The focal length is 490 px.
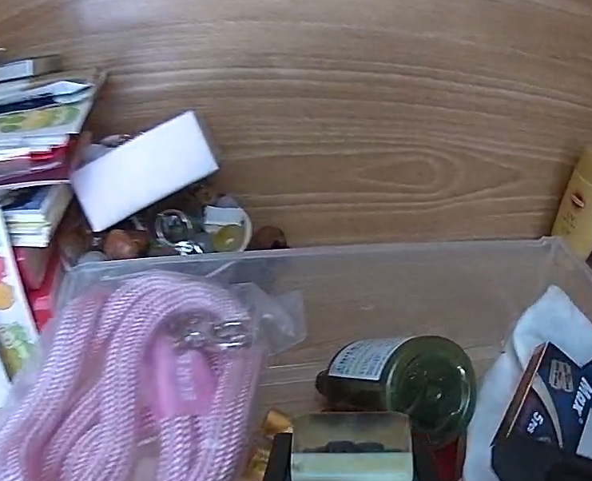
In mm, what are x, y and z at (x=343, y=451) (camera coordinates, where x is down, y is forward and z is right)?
(41, 89, 9)

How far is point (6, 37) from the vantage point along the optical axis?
240 millimetres

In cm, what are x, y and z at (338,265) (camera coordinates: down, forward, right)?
(1.2, 22.6, 2.0)

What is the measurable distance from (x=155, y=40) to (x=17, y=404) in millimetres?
222

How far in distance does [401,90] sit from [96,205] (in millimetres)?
201

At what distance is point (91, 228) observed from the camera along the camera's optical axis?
24.3 cm

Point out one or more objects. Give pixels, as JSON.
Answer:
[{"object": "green glass bottle", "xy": [411, 375]}, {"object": "bagged pink rope", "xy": [131, 415]}]

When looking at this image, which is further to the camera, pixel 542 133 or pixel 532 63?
pixel 542 133

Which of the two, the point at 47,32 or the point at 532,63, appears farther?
the point at 532,63

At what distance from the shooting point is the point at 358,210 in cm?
35.0

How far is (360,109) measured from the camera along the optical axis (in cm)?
31.1

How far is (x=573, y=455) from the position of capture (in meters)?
0.10

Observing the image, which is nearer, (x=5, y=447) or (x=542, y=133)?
(x=5, y=447)

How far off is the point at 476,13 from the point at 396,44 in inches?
2.34

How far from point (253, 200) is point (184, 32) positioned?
0.400 ft

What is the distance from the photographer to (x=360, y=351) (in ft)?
0.60

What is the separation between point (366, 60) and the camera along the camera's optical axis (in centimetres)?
29.5

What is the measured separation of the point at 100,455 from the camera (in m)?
0.11
